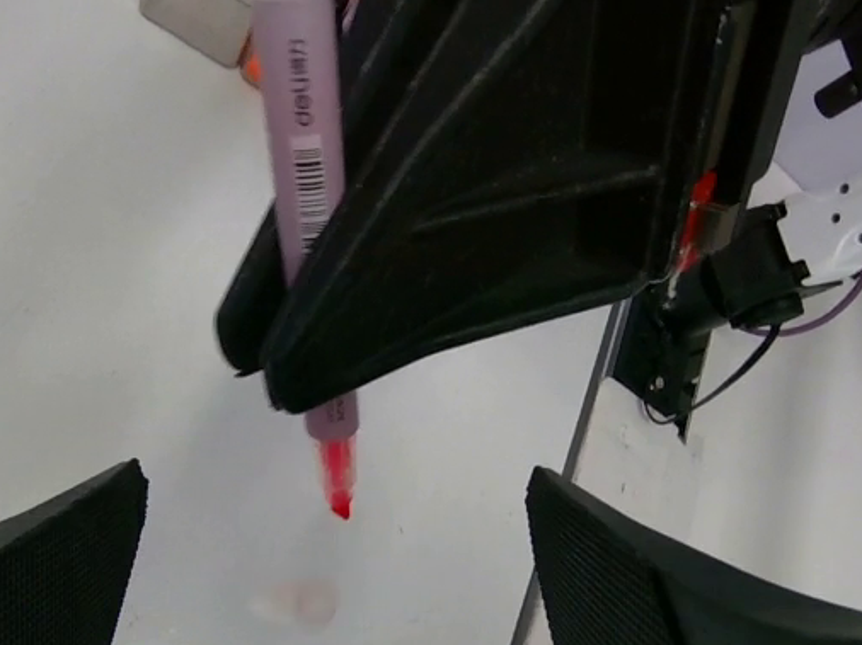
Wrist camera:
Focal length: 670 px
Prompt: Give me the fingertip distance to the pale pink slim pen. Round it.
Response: about 4 in

